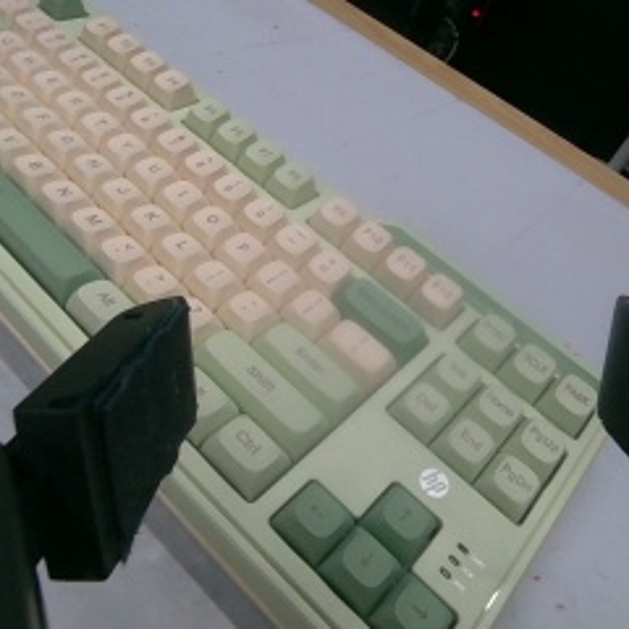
From the image, the width of the Ctrl key at 247,457 is estimated at 2.2 centimeters.
Straight-line distance, the green space bar at 43,250 to the keyboard at 389,449: 13.9 centimeters.
The image puts the Ctrl key at 247,457 at a depth of 16.9 centimeters.
